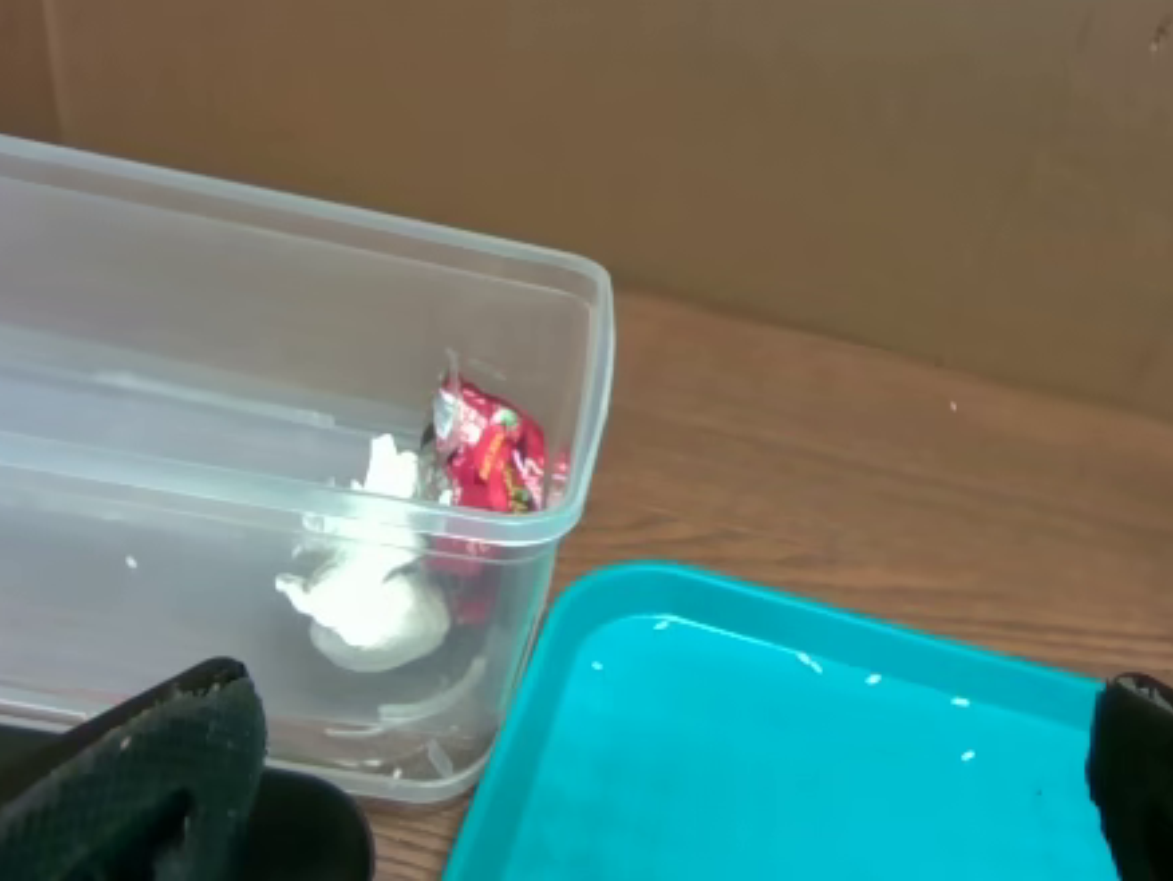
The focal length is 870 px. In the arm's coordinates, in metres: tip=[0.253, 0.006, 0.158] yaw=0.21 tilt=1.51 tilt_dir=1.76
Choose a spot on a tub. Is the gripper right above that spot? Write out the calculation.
Tub: at (92, 319)
Spot straight below the gripper: below the picture
Error right in the picture: about -0.231 m
Error up in the picture: about 0.282 m
Picture right, in the arm's axes = (cos(yaw), sin(yaw)) = (cos(0.21), sin(0.21)) = (0.978, 0.208)
Picture up, in the arm's axes = (-sin(yaw), cos(yaw)) = (-0.208, 0.978)
Move = error right * picture right + error up * picture up = -0.231 * (0.978, 0.208) + 0.282 * (-0.208, 0.978) = (-0.285, 0.228) m
New position = tip + move = (0.253, 0.006) + (-0.285, 0.228) = (-0.032, 0.234) m
Length of the move = sqrt((-0.285)^2 + 0.228^2) = 0.365 m
Lined up (within 0.02 m)? 0.365 >= 0.02, so no
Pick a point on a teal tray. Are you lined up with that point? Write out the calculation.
Teal tray: at (893, 748)
Spot straight below the gripper: below the picture
Error right in the picture: about 0.122 m
Error up in the picture: about 0.146 m
Picture right, in the arm's axes = (cos(yaw), sin(yaw)) = (cos(0.21), sin(0.21)) = (0.978, 0.208)
Picture up, in the arm's axes = (-sin(yaw), cos(yaw)) = (-0.208, 0.978)
Move = error right * picture right + error up * picture up = 0.122 * (0.978, 0.208) + 0.146 * (-0.208, 0.978) = (0.089, 0.168) m
New position = tip + move = (0.253, 0.006) + (0.089, 0.168) = (0.342, 0.174) m
Length of the move = sqrt(0.089^2 + 0.168^2) = 0.190 m
Lined up (within 0.02 m)? 0.190 >= 0.02, so no
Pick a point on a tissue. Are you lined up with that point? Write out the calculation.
Tissue: at (376, 598)
Spot straight below the gripper: below the picture
Error right in the picture: about -0.062 m
Error up in the picture: about 0.134 m
Picture right, in the arm's axes = (cos(yaw), sin(yaw)) = (cos(0.21), sin(0.21)) = (0.978, 0.208)
Picture up, in the arm's axes = (-sin(yaw), cos(yaw)) = (-0.208, 0.978)
Move = error right * picture right + error up * picture up = -0.062 * (0.978, 0.208) + 0.134 * (-0.208, 0.978) = (-0.089, 0.118) m
New position = tip + move = (0.253, 0.006) + (-0.089, 0.118) = (0.164, 0.124) m
Length of the move = sqrt((-0.089)^2 + 0.118^2) = 0.148 m
Lined up (within 0.02 m)? 0.148 >= 0.02, so no
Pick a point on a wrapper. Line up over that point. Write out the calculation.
Wrapper: at (494, 443)
Spot straight below the gripper: below the picture
Error right in the picture: about -0.046 m
Error up in the picture: about 0.248 m
Picture right, in the arm's axes = (cos(yaw), sin(yaw)) = (cos(0.21), sin(0.21)) = (0.978, 0.208)
Picture up, in the arm's axes = (-sin(yaw), cos(yaw)) = (-0.208, 0.978)
Move = error right * picture right + error up * picture up = -0.046 * (0.978, 0.208) + 0.248 * (-0.208, 0.978) = (-0.097, 0.233) m
New position = tip + move = (0.253, 0.006) + (-0.097, 0.233) = (0.156, 0.239) m
Length of the move = sqrt((-0.097)^2 + 0.233^2) = 0.252 m
Lined up before the move (within 0.02 m)? 0.252 >= 0.02, so no
